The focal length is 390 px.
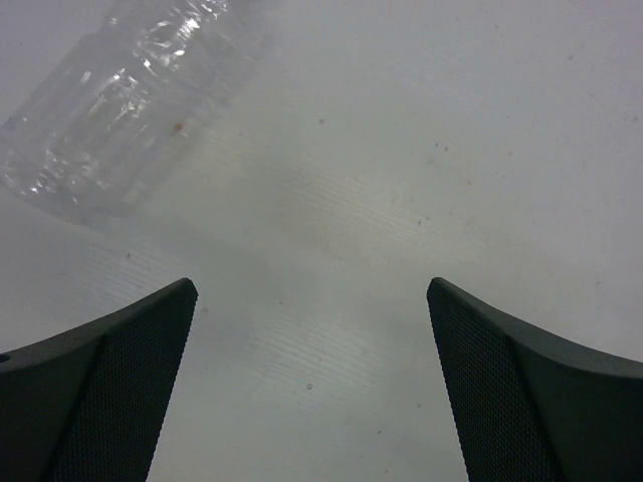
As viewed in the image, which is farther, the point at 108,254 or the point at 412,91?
the point at 412,91

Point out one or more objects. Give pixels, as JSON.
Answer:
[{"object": "clear bottle", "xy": [120, 110]}]

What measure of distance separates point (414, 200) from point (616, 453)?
0.806 feet

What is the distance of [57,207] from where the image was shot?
0.822 feet

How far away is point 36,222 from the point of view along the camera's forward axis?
24.9 cm

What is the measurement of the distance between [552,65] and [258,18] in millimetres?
226

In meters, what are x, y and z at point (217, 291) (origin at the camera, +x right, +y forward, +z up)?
(-0.076, 0.269, -0.033)

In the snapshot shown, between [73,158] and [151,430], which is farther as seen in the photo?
[73,158]

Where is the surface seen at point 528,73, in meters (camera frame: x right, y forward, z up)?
(0.156, 0.300, 0.132)

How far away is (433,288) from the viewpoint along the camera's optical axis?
13.7cm

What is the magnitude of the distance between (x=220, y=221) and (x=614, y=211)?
312mm

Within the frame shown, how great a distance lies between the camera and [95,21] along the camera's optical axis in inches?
9.86

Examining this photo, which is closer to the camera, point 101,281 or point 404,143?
point 101,281

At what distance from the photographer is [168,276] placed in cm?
26.3

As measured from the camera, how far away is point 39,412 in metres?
0.078

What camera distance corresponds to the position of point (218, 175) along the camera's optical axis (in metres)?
0.266

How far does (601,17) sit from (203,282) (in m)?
0.368

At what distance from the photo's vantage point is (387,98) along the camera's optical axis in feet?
0.928
